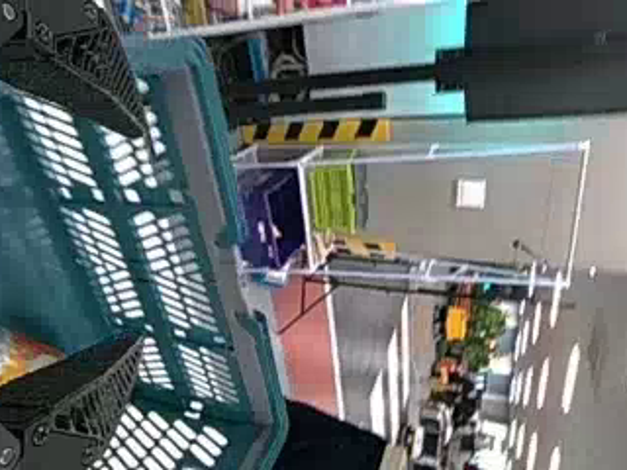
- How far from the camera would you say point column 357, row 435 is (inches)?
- 100.9 inches.
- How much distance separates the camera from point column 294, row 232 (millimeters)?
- 2081 millimeters.
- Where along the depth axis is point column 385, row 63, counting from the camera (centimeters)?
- 190.2 centimeters.
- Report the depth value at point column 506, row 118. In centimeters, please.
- 121.8 centimeters.
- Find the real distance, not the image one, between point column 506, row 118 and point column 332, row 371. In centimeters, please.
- 292.7 centimeters.
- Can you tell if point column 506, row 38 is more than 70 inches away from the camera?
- Nope.
